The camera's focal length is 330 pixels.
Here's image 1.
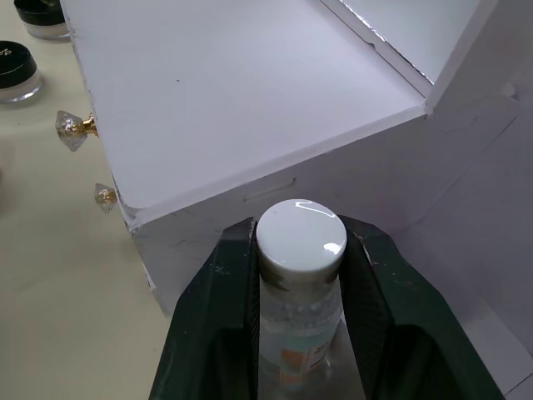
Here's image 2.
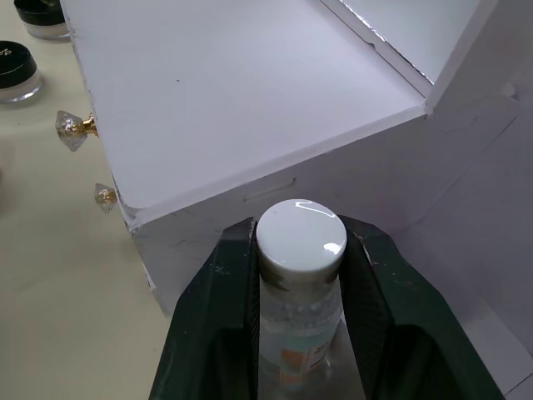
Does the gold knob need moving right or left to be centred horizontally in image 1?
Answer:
right
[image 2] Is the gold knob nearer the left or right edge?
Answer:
left
